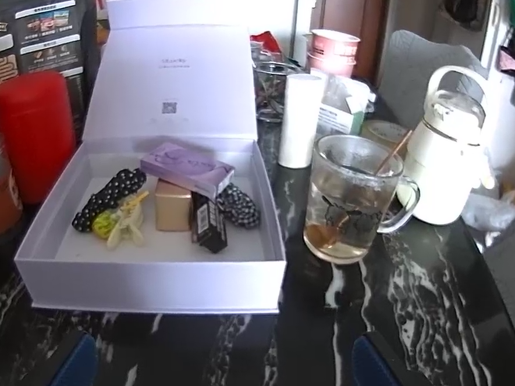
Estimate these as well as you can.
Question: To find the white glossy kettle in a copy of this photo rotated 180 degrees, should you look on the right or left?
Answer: left

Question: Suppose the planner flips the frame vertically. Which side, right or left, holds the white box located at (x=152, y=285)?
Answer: left

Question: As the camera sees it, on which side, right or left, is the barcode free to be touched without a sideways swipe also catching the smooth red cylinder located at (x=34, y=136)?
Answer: right

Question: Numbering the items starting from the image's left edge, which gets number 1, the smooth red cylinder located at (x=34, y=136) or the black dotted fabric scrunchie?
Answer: the smooth red cylinder

